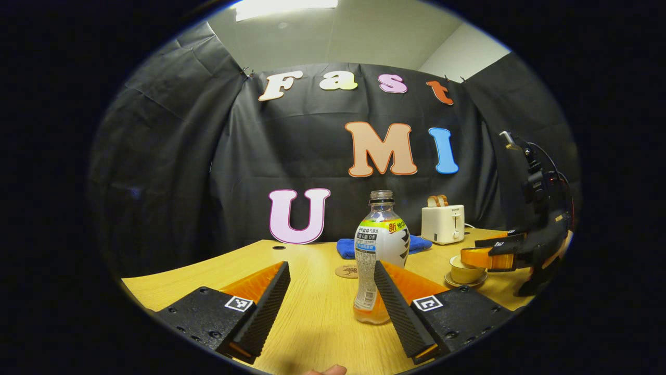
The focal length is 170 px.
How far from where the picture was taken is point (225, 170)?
26.88 inches

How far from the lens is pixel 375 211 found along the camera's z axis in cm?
17.5

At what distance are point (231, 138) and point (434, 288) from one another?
92.9 centimetres

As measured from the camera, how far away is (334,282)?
29.4 cm

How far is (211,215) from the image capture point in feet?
2.22

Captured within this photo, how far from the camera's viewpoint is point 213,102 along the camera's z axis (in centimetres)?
61.2

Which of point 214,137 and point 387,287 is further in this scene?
point 214,137

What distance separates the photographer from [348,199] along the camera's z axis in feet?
2.37

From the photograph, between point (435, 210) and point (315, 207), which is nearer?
point (435, 210)

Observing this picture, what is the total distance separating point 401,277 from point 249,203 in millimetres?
789

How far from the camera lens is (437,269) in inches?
11.07

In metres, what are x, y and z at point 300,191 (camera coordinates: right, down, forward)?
(-0.139, 0.002, 0.737)

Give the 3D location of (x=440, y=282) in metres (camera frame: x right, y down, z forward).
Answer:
(0.205, 0.192, 0.215)

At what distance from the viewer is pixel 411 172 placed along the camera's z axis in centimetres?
70.8

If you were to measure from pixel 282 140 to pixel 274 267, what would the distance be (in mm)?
761

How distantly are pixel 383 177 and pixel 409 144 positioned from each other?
0.804ft

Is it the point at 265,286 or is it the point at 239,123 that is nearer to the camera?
the point at 265,286

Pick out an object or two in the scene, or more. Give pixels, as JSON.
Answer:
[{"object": "teacup", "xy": [463, 272]}, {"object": "clear water bottle", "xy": [380, 250]}]
